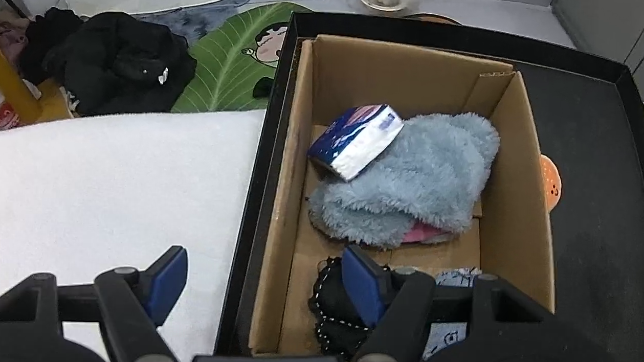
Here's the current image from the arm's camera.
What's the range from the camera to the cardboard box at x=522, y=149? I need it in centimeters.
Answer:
20.3
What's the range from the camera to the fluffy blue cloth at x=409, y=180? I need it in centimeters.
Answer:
21.1
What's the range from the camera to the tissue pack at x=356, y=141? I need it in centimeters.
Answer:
22.1
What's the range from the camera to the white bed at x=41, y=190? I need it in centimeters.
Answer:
32.4
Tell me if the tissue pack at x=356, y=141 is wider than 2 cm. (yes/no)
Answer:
Yes
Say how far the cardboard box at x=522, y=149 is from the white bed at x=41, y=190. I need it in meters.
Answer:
0.402
